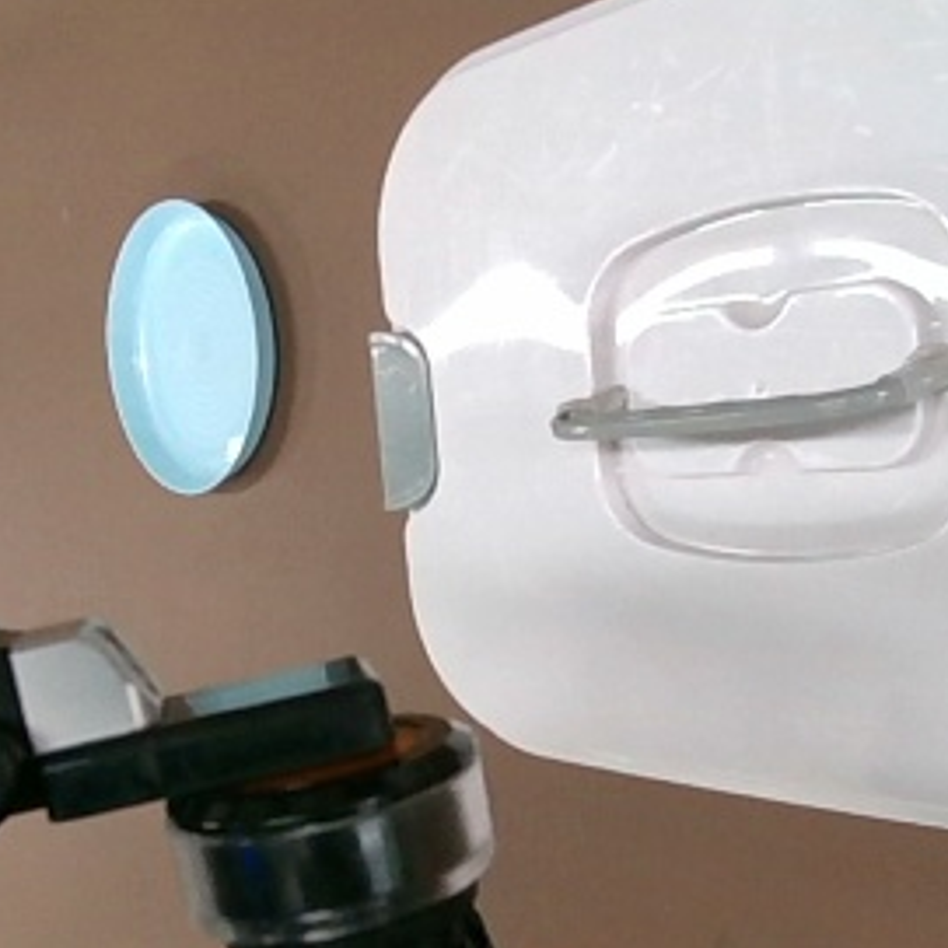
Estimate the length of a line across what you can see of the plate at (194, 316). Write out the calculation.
True size ≈ 17.8 cm
Edges: (192, 204), (192, 491)
Apparent size = 491 − 204 = 287 px
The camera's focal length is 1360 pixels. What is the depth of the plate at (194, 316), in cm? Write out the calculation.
Depth = focal length × true size / apparent size = 1360 × 17.8 / 287 = 84.3 cm
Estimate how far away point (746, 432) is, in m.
0.377
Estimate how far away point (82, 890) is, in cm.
112.5
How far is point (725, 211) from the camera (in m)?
0.374
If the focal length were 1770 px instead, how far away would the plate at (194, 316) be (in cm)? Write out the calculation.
Depth = focal length × true size / apparent size = 1770 × 17.8 / 287 = 109.8 cm
